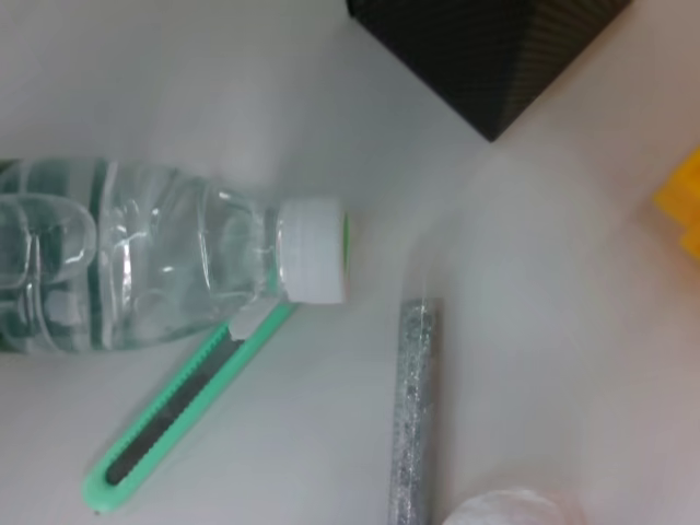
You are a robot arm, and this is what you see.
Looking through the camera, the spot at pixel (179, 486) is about 8.7 inches away.
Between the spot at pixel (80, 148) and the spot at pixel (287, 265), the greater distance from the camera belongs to the spot at pixel (80, 148).
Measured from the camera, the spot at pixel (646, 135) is 8.8 inches away.
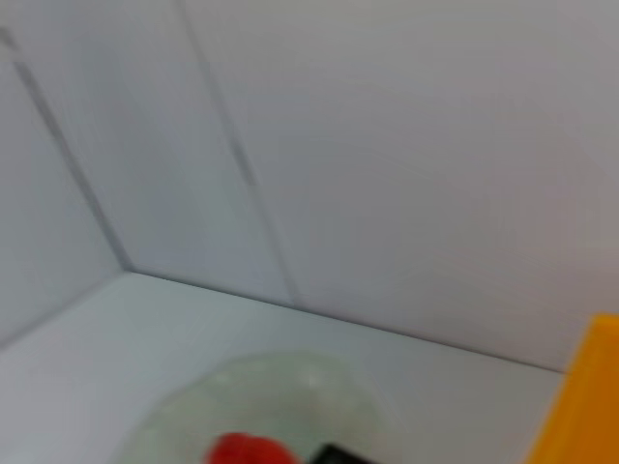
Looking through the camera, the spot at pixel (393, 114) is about 17.4 inches away.
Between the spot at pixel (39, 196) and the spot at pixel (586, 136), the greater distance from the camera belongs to the spot at pixel (39, 196).
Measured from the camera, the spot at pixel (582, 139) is 14.3 inches away.
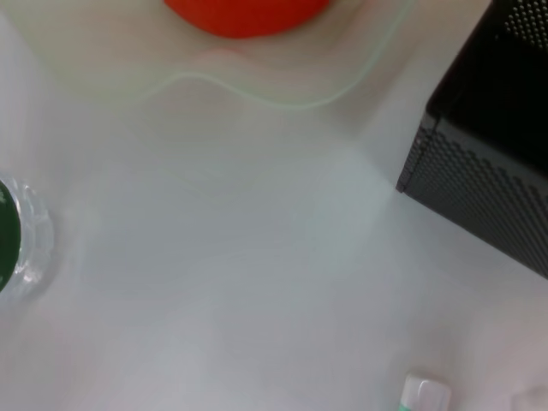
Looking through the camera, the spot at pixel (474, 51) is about 3.7 inches away.
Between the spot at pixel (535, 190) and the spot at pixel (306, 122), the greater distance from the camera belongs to the spot at pixel (306, 122).
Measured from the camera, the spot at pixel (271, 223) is 8.2 inches away.
